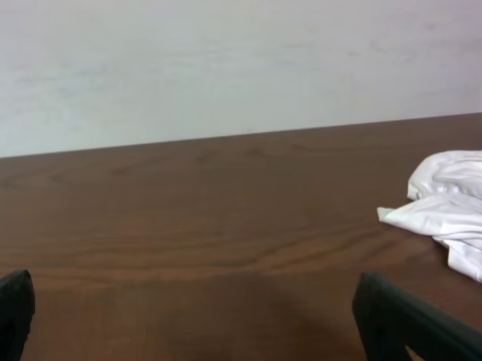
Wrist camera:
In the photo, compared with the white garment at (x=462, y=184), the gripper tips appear lower.
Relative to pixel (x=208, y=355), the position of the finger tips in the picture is higher.
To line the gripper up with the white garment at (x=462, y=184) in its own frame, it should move 30.8cm right and 8.8cm down.
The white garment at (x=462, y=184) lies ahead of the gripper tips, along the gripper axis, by 26.6cm.
